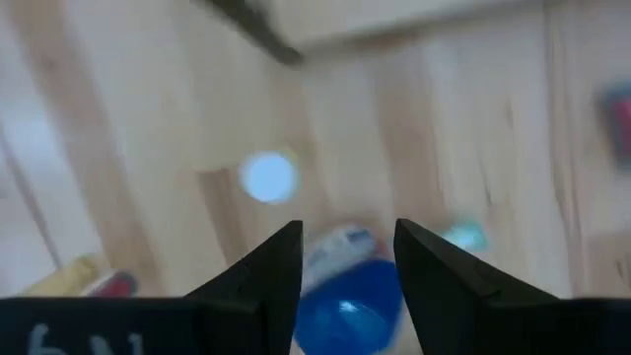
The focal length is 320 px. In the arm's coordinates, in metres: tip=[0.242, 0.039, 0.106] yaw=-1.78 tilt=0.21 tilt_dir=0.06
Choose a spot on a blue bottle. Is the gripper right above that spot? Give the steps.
Blue bottle: at (344, 306)
Going straight down, the gripper lands at: (345, 178)
Error right in the image ≈ 0.000 m
Error up in the image ≈ -0.046 m
Image right, in the arm's axes = (cos(yaw), sin(yaw)) = (cos(-1.78), sin(-1.78)) = (-0.208, -0.978)
Image up, in the arm's axes = (-sin(yaw), cos(yaw)) = (0.978, -0.208)
Move = error right · image right + error up · image up = 0.000 · (-0.208, -0.978) + (-0.046) · (0.978, -0.208) = (-0.045, 0.010) m
New position = tip + move = (0.242, 0.039) + (-0.045, 0.010) = (0.197, 0.049) m
Length of the move = √((-0.045)² + 0.010²) = 0.046 m
Lined up (within 0.02 m)? 0.046 ≥ 0.02, so no
